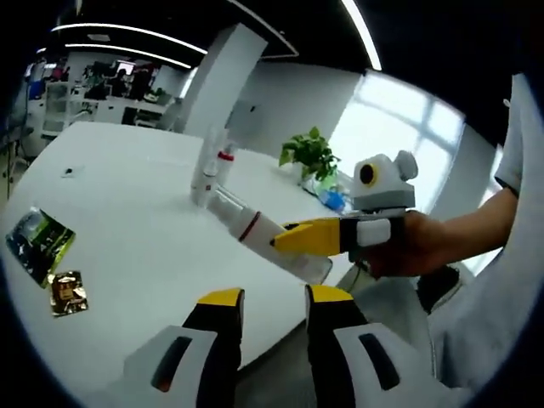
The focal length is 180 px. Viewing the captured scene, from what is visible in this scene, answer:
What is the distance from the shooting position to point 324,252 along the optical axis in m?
0.124

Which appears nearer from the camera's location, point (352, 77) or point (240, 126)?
point (352, 77)

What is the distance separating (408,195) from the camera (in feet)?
0.523

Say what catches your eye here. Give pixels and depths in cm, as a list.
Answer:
- table (127,195): 29.5 cm
- plant (312,155): 108.9 cm
- tube (201,163): 37.7 cm
- held bottle (260,235): 13.0 cm

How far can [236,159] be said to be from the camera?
1005 mm

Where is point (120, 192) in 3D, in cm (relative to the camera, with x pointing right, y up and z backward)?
(-34.0, 2.5, -28.7)

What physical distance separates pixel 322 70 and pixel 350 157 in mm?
1673

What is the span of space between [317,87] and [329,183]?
2237mm

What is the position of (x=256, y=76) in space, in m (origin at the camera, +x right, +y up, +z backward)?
(-0.412, 2.759, -3.202)

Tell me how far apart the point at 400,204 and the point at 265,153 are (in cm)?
306.9

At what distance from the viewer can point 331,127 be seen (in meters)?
2.432

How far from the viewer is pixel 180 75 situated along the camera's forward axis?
389.0 cm

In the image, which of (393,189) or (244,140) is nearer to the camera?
(393,189)

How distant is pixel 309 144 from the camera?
1.092 meters

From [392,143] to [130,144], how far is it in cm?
263.4

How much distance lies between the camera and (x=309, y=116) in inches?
102.87

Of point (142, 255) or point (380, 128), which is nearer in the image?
point (142, 255)

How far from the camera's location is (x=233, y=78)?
7.852 ft
